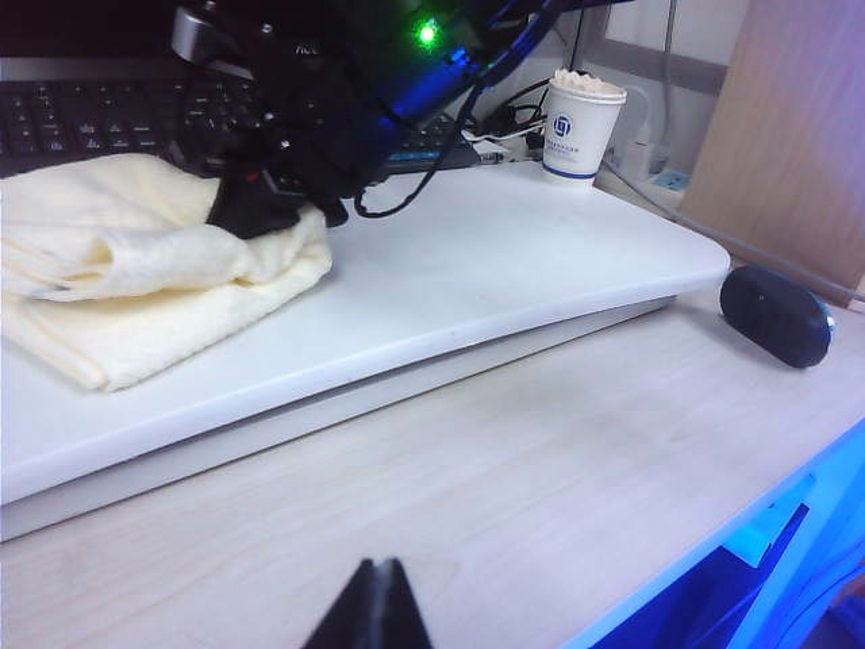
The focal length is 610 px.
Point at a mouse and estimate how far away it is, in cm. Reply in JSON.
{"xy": [767, 307], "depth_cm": 47.9}
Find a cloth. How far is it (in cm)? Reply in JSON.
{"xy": [122, 284], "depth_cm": 27.2}
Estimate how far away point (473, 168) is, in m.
0.616
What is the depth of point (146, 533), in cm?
27.4
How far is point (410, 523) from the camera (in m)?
0.298
